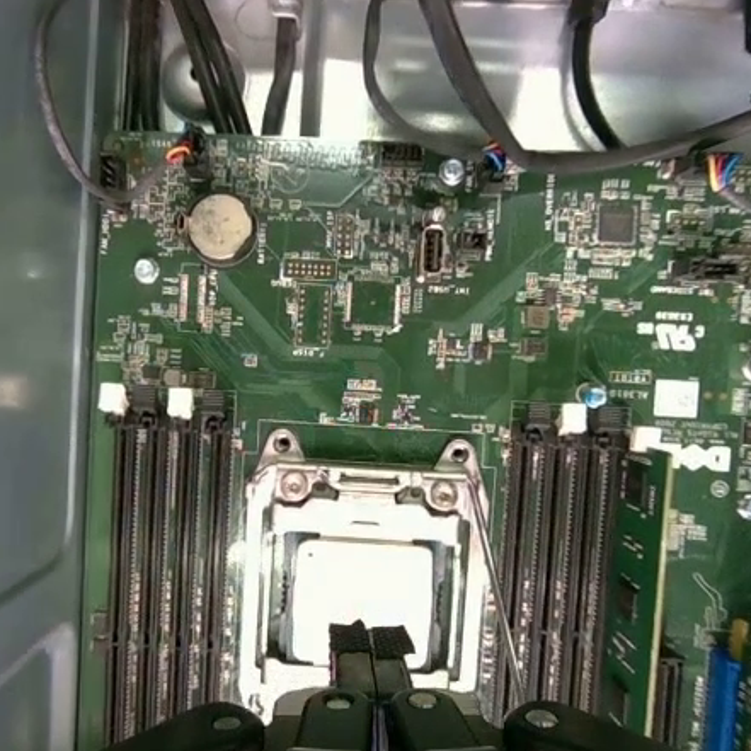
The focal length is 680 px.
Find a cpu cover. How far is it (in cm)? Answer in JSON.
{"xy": [360, 486], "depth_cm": 20.8}
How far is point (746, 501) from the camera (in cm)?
20.9
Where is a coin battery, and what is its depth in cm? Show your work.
Position in the image: (217, 227)
Endpoints: (199, 201), (243, 254)
Size in pixels = √((243 - 199)² + (254 - 201)²) = 69 px
True size ≈ 2.2 cm
Depth = focal length × true size / size in pixels = 680 × 2.2 / 69 = 21.7 cm
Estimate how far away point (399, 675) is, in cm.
12.8
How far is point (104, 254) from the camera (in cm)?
21.5
